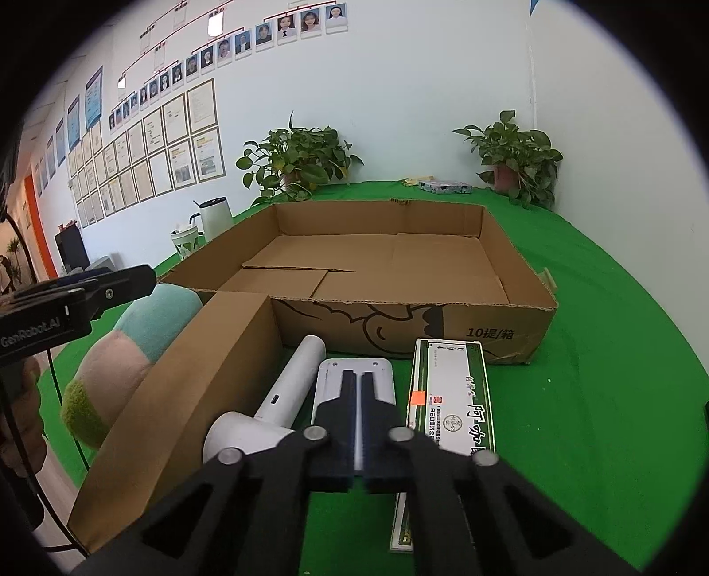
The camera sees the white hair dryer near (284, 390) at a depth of 184 mm.
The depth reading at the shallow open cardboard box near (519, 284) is 268 mm.
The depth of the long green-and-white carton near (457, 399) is 167 mm.
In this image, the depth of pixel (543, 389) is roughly 197 mm.
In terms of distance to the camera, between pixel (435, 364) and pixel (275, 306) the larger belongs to pixel (275, 306).
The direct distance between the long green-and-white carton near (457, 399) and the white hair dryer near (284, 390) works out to 121 mm.
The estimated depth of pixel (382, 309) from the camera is 212 mm.
